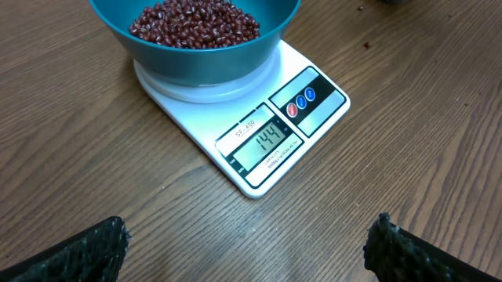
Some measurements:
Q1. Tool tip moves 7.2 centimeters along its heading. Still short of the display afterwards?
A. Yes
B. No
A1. A

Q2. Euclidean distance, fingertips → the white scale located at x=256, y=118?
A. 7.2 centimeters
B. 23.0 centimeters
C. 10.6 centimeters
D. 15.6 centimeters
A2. D

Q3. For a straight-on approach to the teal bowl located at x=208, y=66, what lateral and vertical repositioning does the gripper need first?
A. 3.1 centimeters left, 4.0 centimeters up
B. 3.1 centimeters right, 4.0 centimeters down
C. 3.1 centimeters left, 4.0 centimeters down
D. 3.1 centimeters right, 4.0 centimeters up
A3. A

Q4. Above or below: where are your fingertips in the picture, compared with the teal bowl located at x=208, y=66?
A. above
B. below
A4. B

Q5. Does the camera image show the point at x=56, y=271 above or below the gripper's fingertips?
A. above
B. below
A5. B

